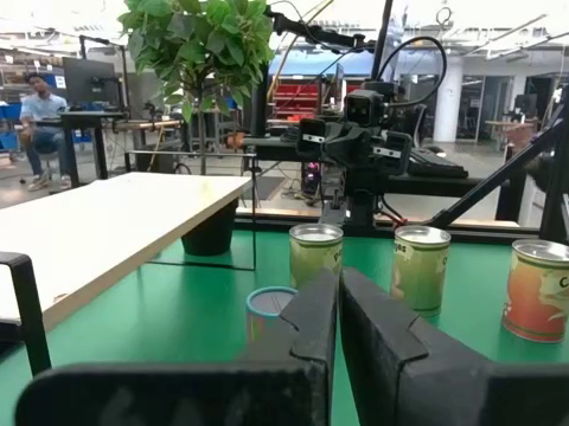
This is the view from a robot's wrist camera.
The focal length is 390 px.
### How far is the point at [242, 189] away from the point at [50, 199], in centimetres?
21.6

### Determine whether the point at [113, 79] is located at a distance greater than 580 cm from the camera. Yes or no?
no

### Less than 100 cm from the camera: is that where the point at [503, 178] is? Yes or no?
yes

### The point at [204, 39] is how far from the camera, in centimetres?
50.8

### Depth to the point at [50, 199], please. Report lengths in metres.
0.415

